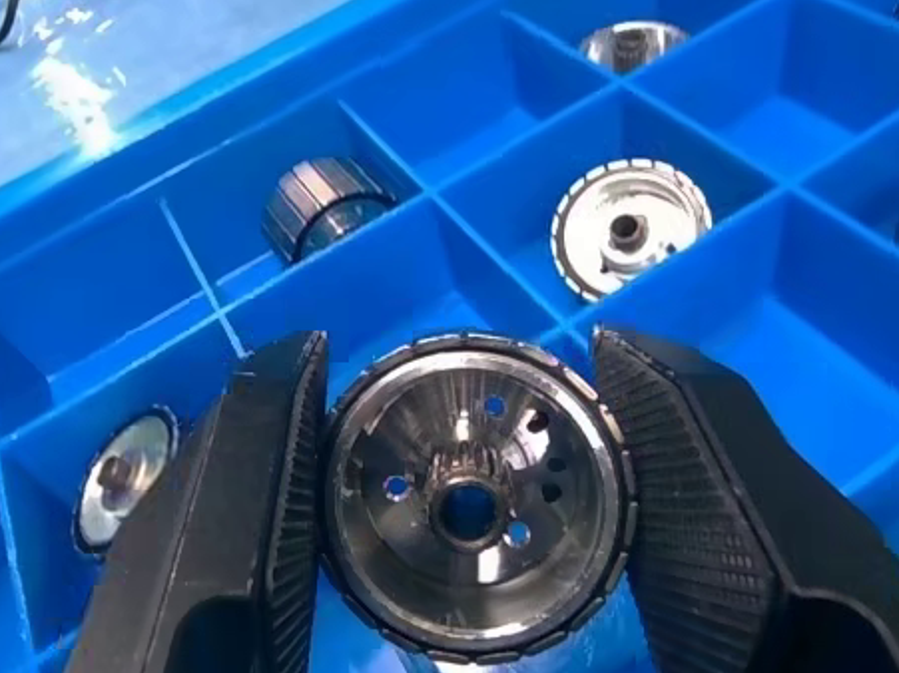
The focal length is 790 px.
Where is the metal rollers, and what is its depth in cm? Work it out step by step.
Pixel: (475, 500)
Opposite edges: (478, 333), (478, 660)
Apparent span = 660 - 333 = 327 px
Actual span: about 3.4 cm
Distance from the camera = focal length * actual span / apparent span = 790 * 3.4 / 327 = 8.2 cm
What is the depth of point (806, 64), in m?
0.206
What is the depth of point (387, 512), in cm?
8.6
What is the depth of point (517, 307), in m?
0.175
